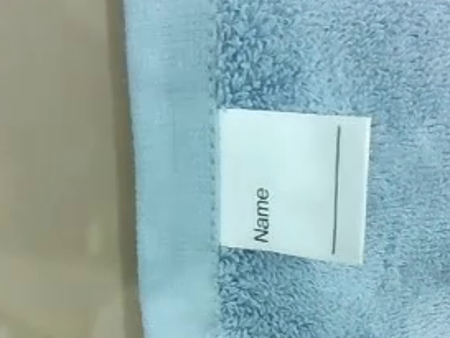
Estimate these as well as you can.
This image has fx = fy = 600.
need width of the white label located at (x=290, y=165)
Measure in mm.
roughly 31 millimeters
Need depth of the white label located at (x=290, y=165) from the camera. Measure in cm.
Depth: 12.3 centimeters.
